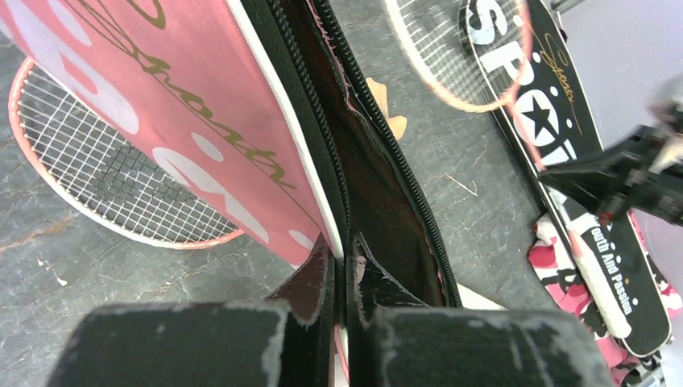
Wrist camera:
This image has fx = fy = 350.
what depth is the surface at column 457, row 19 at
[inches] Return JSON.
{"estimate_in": 22.5}
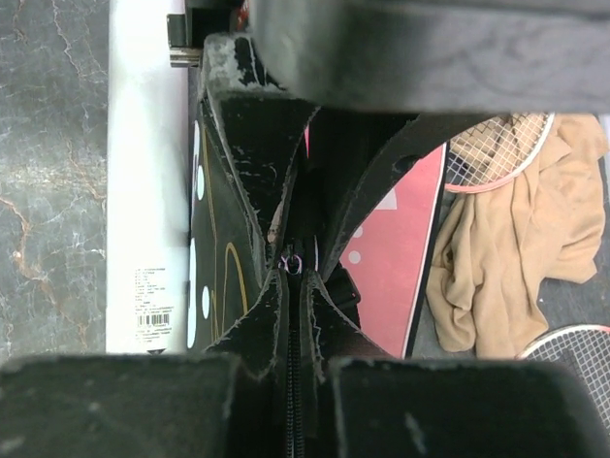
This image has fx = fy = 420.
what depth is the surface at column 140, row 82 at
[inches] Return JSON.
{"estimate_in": 13.5}
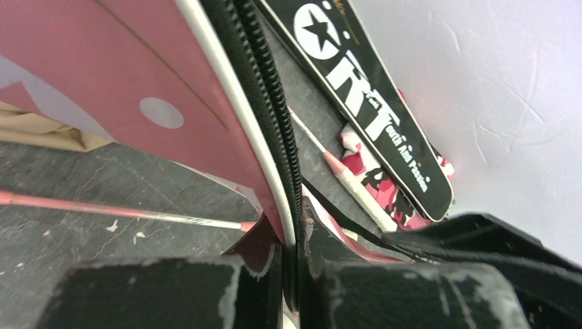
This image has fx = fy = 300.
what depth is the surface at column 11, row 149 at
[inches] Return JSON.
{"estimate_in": 9.1}
